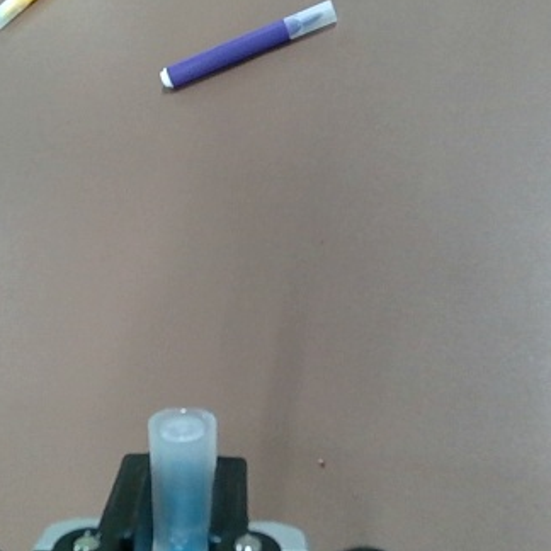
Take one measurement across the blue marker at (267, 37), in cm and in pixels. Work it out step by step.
Real size ≈ 13.1 cm
Edges: (161, 81), (334, 10)
Size in the image = √((334 - 161)² + (81 - 10)²) = 187 px
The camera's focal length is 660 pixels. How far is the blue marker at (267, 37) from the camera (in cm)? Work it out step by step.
Depth = focal length · real size / size in the image = 660 · 13.1 / 187 = 46.2 cm
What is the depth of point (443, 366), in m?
0.317
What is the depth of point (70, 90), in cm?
51.7
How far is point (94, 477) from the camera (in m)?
0.349
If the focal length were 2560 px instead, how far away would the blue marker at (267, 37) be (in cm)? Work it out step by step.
Depth = focal length · real size / size in the image = 2560 · 13.1 / 187 = 179.3 cm
